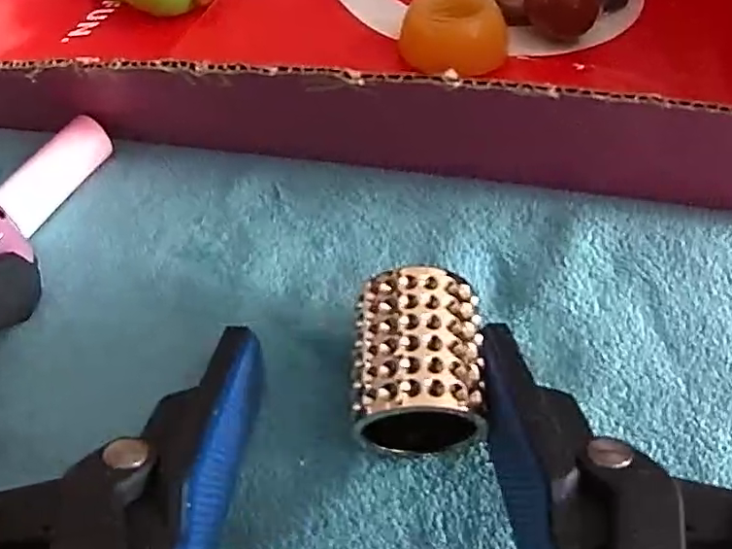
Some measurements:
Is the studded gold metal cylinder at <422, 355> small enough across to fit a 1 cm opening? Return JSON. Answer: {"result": false}
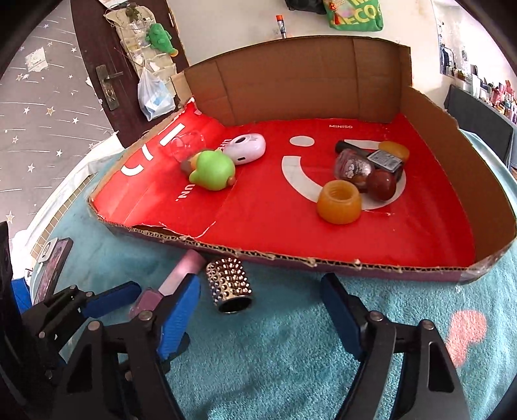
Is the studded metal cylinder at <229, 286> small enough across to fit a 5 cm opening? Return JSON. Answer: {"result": true}
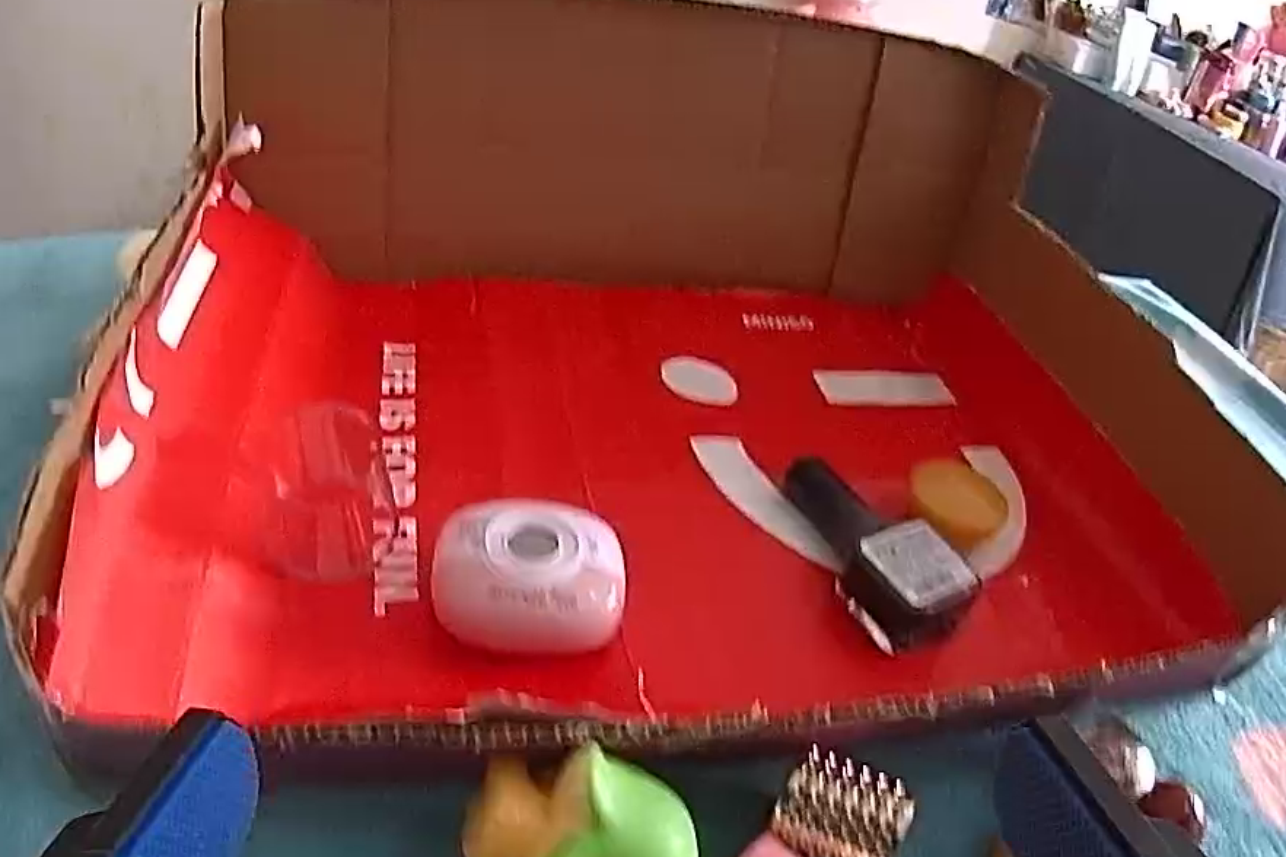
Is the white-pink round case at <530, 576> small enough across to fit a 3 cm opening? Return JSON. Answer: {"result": false}
